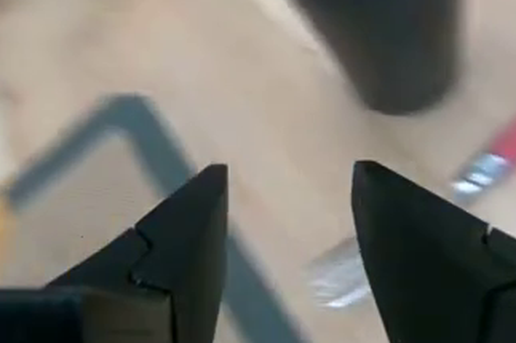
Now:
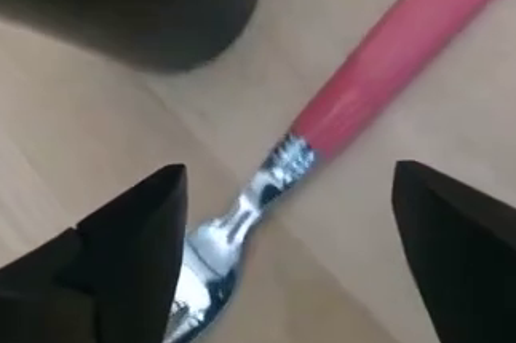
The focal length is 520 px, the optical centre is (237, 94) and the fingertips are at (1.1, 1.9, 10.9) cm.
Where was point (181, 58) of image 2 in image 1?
[407, 103]
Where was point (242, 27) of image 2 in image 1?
[440, 94]
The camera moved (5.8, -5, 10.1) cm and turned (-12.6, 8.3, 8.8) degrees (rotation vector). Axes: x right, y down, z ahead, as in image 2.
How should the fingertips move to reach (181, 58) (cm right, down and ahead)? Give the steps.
In image 1: (407, 103)
Lens distortion: small
With the camera's turn undone = (407, 103) rotated by (12.6, -8.3, -8.8) degrees = (321, -31)
Parallax in x = 321 - 181 = 140 px
Pixels from centre = 321 - 237 = 84 px
Depth = (focal length * move right - pixels from centre * move ahead) / parallax = (520 * 5.8 - 84 * 10.1) / 140 = (3016 - 848.4) / 140 = 2167.6 / 140 = 15.5 cm
Right of the camera = (x - centre x) * depth / focal length = (181 - 237) * 15.5 / 520 = -1.7 cm
Down from the camera = (y - centre y) * depth / focal length = (58 - 94) * 15.5 / 520 = -1.1 cm
From the fingertips = (right, down, depth) - fingertips = (-1.7, -1.1, 15.5) - (1.1, 1.9, 10.9) = (-2.8, -3.0, 4.6) cm
Between the fingers? no
